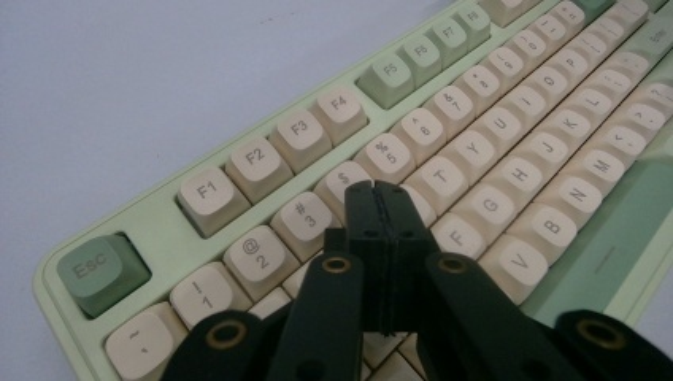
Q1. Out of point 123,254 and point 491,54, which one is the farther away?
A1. Point 491,54.

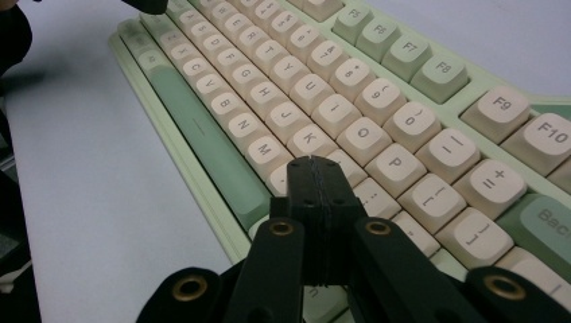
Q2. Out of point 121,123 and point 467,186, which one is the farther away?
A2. Point 121,123.

